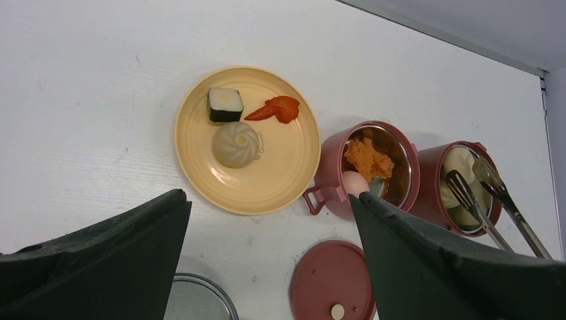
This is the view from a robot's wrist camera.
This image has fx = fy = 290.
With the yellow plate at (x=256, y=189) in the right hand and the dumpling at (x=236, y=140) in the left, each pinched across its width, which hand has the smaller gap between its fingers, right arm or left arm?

Left arm

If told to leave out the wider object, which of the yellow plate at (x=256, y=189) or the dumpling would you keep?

The dumpling

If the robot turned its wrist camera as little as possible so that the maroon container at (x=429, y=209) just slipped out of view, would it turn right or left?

Left

